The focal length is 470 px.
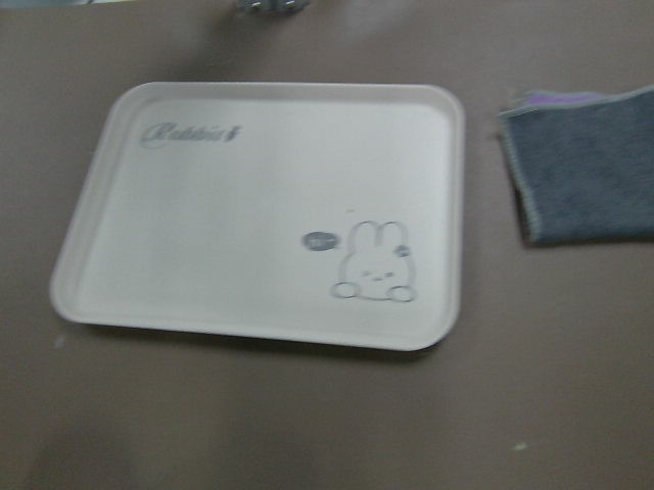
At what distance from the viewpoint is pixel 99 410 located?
0.339m

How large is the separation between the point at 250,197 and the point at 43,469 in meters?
0.246

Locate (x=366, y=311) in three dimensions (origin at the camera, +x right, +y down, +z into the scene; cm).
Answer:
(2.8, 5.0, 34.4)

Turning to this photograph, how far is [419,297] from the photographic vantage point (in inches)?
13.51

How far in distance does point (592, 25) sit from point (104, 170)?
17.60 inches

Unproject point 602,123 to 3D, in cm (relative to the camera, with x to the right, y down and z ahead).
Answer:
(21.4, -9.4, 36.9)

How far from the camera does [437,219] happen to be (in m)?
0.364

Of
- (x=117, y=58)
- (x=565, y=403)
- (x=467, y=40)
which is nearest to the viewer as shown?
(x=565, y=403)

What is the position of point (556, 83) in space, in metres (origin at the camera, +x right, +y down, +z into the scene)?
(0.192, -0.135, 0.398)

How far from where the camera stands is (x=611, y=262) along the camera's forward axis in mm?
338

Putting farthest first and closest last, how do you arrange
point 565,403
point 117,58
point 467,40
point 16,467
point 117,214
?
point 117,58 > point 467,40 > point 117,214 > point 16,467 > point 565,403

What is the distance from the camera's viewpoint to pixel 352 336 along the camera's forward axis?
0.335 meters

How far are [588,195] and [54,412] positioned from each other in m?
0.421

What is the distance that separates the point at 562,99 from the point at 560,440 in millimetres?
258

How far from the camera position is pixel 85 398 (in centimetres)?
34.4

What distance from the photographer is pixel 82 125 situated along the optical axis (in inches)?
17.26

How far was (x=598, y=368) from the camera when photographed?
12.32 inches

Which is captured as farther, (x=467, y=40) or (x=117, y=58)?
(x=117, y=58)

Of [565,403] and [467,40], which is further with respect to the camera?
[467,40]

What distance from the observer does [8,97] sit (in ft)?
1.514

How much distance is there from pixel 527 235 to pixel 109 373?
32.6cm

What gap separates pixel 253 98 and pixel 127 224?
155 millimetres

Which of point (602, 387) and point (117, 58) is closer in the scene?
point (602, 387)
